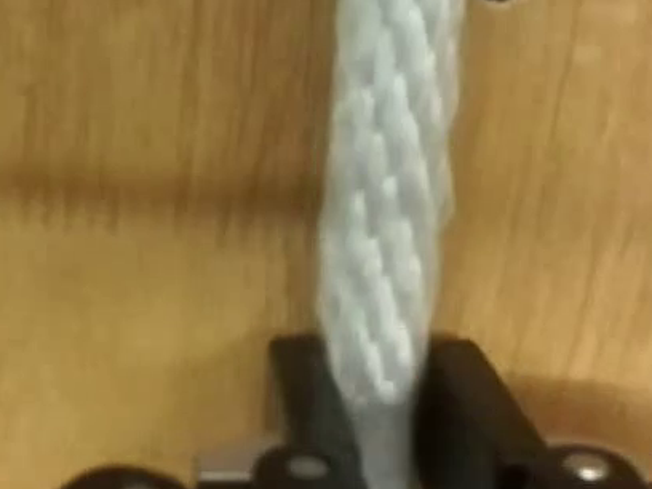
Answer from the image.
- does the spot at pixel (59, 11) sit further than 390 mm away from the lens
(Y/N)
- N
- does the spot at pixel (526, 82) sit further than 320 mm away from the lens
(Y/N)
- N
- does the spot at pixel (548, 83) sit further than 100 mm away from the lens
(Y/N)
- Y
